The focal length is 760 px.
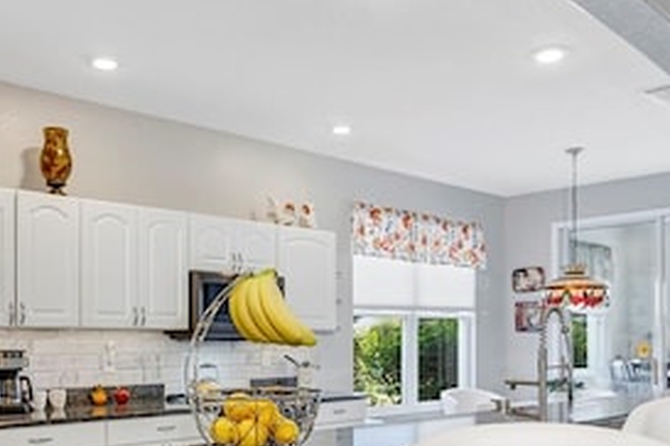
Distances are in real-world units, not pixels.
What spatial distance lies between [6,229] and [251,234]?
164 cm

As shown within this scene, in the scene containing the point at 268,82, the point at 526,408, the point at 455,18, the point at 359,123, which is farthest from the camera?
the point at 359,123

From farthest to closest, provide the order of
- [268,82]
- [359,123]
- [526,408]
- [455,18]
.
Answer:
[359,123]
[268,82]
[455,18]
[526,408]

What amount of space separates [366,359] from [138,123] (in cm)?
270

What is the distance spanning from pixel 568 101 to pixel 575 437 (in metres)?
3.49

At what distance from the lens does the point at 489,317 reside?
7.36 meters

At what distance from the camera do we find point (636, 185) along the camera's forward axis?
6870 mm

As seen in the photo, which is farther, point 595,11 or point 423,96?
point 423,96

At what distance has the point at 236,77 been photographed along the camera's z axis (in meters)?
4.23

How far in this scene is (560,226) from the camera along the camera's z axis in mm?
7237

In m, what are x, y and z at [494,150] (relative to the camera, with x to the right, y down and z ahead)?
(1.16, -0.50, 5.87)

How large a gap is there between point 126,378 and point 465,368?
11.8 ft

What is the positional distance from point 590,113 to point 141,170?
2.81 meters

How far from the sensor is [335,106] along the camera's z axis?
188 inches

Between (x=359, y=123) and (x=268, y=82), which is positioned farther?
(x=359, y=123)

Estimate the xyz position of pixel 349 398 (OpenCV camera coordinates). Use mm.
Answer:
(97, 1256, 5298)

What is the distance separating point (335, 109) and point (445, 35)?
1225 millimetres

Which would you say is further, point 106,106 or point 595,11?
point 106,106

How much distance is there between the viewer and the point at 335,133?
17.6 ft

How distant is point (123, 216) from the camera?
4.32m

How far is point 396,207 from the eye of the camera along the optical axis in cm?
653

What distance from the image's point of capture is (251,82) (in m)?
4.31

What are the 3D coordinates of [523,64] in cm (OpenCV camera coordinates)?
(94, -77, 411)
